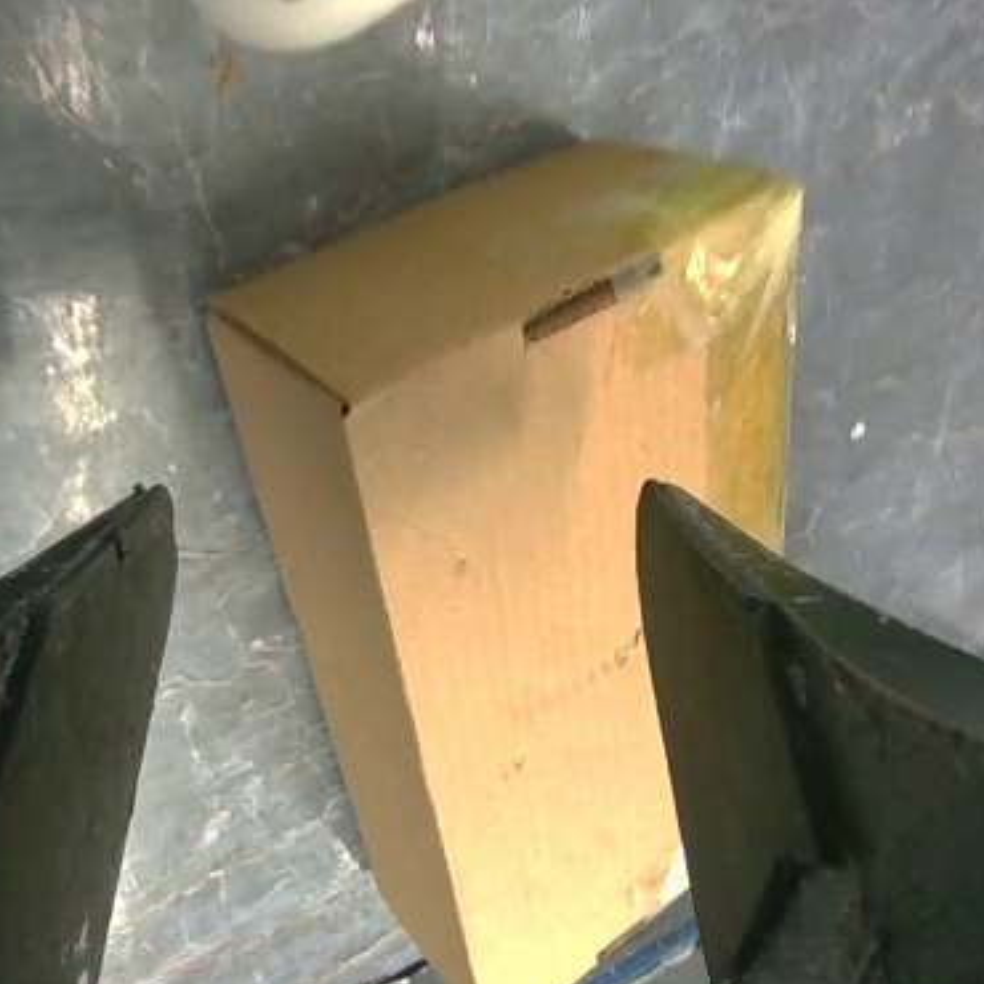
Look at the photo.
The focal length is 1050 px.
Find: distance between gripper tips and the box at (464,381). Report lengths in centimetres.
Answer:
2.2 cm
